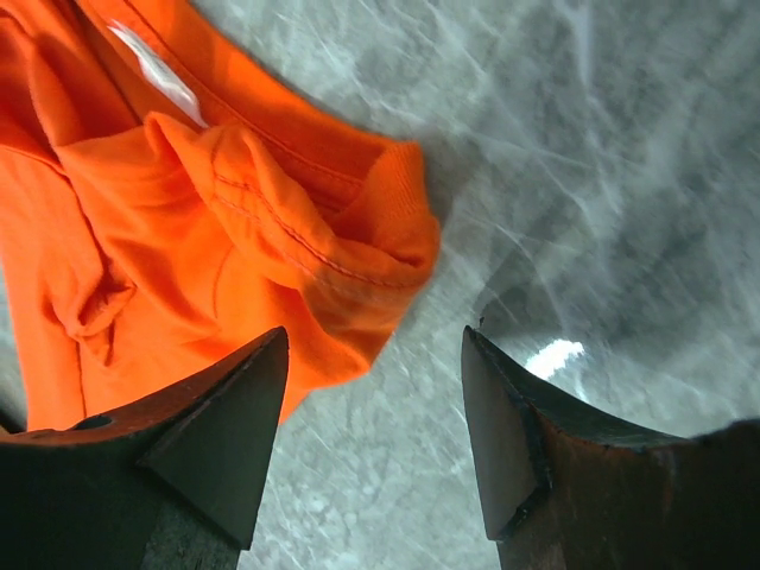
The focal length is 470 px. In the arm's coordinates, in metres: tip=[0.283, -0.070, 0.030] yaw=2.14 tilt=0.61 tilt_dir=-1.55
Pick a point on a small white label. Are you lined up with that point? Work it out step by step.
Small white label: at (157, 71)
Where the gripper would land if lowered vertically: (373, 340)
Gap right in the picture ≈ -0.080 m
Gap up in the picture ≈ 0.074 m
Picture right, in the arm's axes = (cos(yaw), sin(yaw)) = (cos(2.14), sin(2.14)) = (-0.539, 0.842)
Picture up, in the arm's axes = (-sin(yaw), cos(yaw)) = (-0.842, -0.539)
Move = gap right × picture right + gap up × picture up = -0.080 × (-0.539, 0.842) + 0.074 × (-0.842, -0.539) = (-0.019, -0.107) m
New position = tip + move = (0.283, -0.070) + (-0.019, -0.107) = (0.264, -0.177) m
Length of the move = √((-0.019)² + (-0.107)²) = 0.109 m
Lined up (within 0.02 m)? 0.109 ≥ 0.02, so no
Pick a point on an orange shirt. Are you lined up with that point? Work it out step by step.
Orange shirt: at (164, 238)
Where the gripper would land if lowered vertically: (373, 340)
Gap right in the picture ≈ -0.088 m
Gap up in the picture ≈ 0.017 m
Picture right, in the arm's axes = (cos(yaw), sin(yaw)) = (cos(2.14), sin(2.14)) = (-0.539, 0.842)
Picture up, in the arm's axes = (-sin(yaw), cos(yaw)) = (-0.842, -0.539)
Move = gap right × picture right + gap up × picture up = -0.088 × (-0.539, 0.842) + 0.017 × (-0.842, -0.539) = (0.033, -0.083) m
New position = tip + move = (0.283, -0.070) + (0.033, -0.083) = (0.316, -0.153) m
Length of the move = √(0.033² + (-0.083)²) = 0.089 m
Lined up (within 0.02 m)? 0.089 ≥ 0.02, so no
